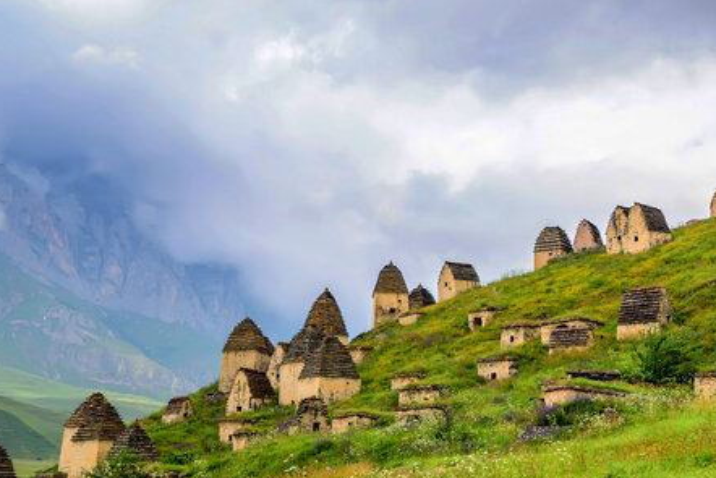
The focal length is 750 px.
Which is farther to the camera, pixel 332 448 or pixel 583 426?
pixel 332 448

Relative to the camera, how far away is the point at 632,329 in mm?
39229

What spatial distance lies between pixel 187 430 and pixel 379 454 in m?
30.5

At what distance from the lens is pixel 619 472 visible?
1573cm

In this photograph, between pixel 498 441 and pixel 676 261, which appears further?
pixel 676 261

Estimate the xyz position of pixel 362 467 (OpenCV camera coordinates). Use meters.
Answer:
(0.12, 6.91, 23.01)

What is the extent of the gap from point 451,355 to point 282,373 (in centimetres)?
1237

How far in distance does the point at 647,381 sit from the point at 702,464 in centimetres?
1499

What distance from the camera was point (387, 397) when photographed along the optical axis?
41415 millimetres

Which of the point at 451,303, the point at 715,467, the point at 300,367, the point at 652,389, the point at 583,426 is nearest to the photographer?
the point at 715,467

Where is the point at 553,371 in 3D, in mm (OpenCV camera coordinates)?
(9166, 6234, 35700)

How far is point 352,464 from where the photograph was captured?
25136mm

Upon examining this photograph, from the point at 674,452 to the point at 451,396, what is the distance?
67.3ft

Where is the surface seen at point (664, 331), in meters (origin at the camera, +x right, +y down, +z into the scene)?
(14.25, 4.28, 35.31)

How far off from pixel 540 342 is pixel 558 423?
1912cm

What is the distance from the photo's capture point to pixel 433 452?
79.8 ft

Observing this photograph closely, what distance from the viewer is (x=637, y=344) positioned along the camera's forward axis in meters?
37.1

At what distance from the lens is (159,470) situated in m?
33.8

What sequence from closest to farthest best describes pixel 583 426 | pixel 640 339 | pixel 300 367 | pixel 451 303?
pixel 583 426 → pixel 640 339 → pixel 300 367 → pixel 451 303

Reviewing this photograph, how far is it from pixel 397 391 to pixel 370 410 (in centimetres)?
360

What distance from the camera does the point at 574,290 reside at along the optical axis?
191 feet

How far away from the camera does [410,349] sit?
57.9m
